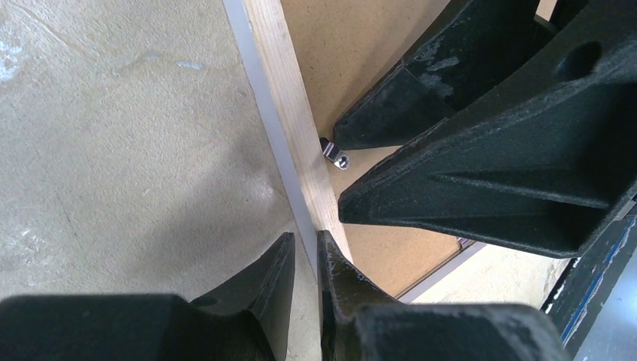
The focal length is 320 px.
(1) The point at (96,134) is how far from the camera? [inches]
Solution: 5 in
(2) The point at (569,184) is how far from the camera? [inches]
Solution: 4 in
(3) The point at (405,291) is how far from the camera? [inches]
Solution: 8 in
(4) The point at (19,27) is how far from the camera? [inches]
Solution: 4 in
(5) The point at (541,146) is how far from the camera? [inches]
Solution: 3 in
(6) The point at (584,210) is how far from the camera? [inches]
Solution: 4 in
